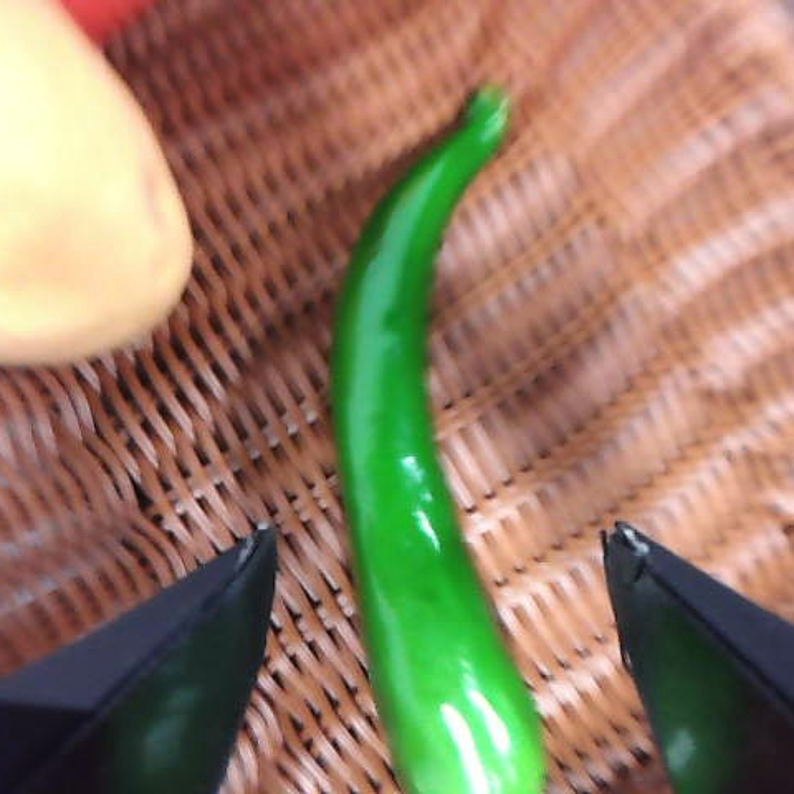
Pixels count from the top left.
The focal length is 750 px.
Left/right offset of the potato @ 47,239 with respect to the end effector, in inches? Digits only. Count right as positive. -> -2.9
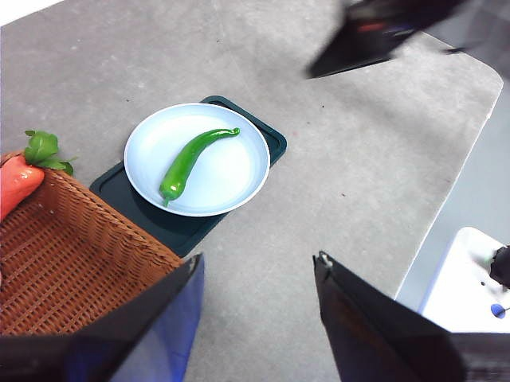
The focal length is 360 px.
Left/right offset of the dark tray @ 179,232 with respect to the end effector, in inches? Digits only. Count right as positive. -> -4.2
